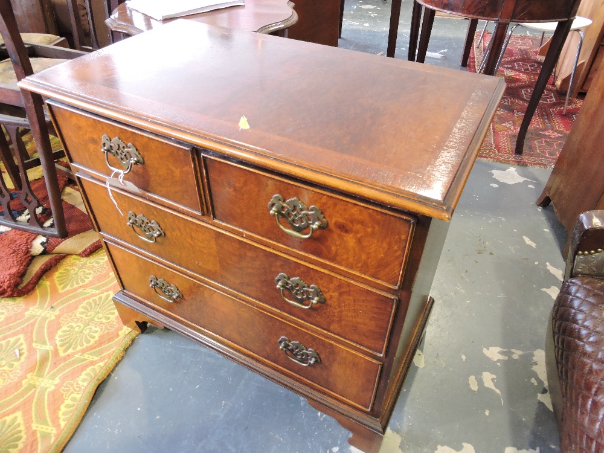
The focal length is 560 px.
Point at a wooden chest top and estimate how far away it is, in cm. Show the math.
Pixel: (293, 107)
Edge pixels: (28, 78), (478, 143)
Apparent span = √((478 − 28)² + (143 − 78)²) = 455 px
True span ≈ 71.1 cm
Depth = focal length × true span ÷ apparent span = 560 × 71.1 ÷ 455 = 87.5 cm
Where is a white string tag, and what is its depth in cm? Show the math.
Pixel: (119, 185)
Edge pixels: (116, 170), (123, 214)
Apparent span = √((123 − 116)² + (214 − 170)²) = 45 px
True span ≈ 7.8 cm
Depth = focal length × true span ÷ apparent span = 560 × 7.8 ÷ 45 = 97.1 cm
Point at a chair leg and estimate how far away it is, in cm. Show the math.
Pixel: (45, 160)
Edge pixels: (31, 92), (62, 236)
Apparent span = √((62 − 31)² + (236 − 92)²) = 147 px
True span ≈ 36.6 cm
Depth = focal length × true span ÷ apparent span = 560 × 36.6 ÷ 147 = 139.4 cm
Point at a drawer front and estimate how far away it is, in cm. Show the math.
Pixel: (249, 270)
Edge pixels: (84, 192), (389, 328)
Apparent span = √((389 − 84)² + (328 − 192)²) = 334 px
True span ≈ 56.9 cm
Depth = focal length × true span ÷ apparent span = 560 × 56.9 ÷ 334 = 95.4 cm
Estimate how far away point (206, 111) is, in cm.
85.3
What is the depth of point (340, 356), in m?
0.969
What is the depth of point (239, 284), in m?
0.994
